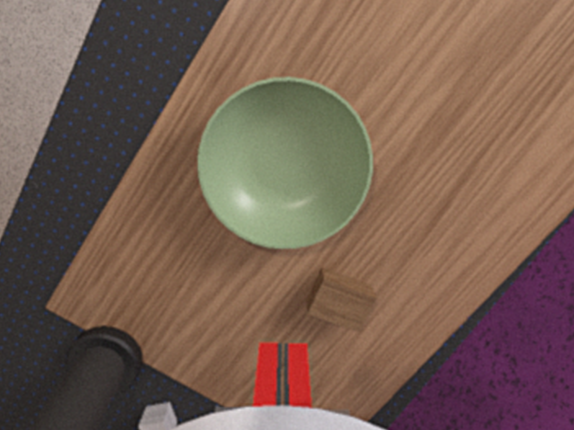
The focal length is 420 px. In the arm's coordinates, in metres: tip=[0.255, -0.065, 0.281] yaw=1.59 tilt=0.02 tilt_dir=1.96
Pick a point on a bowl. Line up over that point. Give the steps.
Bowl: pixel (285, 162)
Where the gripper would land: (281, 170)
Error right in the image ≈ 0.004 m
Error up in the image ≈ 0.009 m
Image right, in the arm's axes = (cos(yaw), sin(yaw)) = (cos(1.59), sin(1.59)) = (-0.019, 1.000)
Image up, in the arm's axes = (-sin(yaw), cos(yaw)) = (-1.000, -0.019)
Move = error right × image right + error up × image up = 0.004 × (-0.019, 1.000) + 0.009 × (-1.000, -0.019) = (-0.009, 0.004) m
Target = tip + move = (0.255, -0.065) + (-0.009, 0.004) = (0.246, -0.061) m
Distance to move = √((-0.009)² + 0.004²) = 0.010 m
Lined up already (within 0.02 m)? 0.010 < 0.02, so yes
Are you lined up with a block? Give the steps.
Block: pixel (340, 300)
Where the gripper would land: (281, 170)
Error right in the image ≈ 0.068 m
Error up in the image ≈ -0.142 m
Image right, in the arm's axes = (cos(yaw), sin(yaw)) = (cos(1.59), sin(1.59)) = (-0.019, 1.000)
Image up, in the arm's axes = (-sin(yaw), cos(yaw)) = (-1.000, -0.019)
Move = error right × image right + error up × image up = 0.068 × (-0.019, 1.000) + (-0.142) × (-1.000, -0.019) = (0.141, 0.071) m
Target = tip + move = (0.255, -0.065) + (0.141, 0.071) = (0.396, 0.006) m
Distance to move = √(0.141² + 0.071²) = 0.158 m
Lined up (within 0.02 m)? 0.158 ≥ 0.02, so no
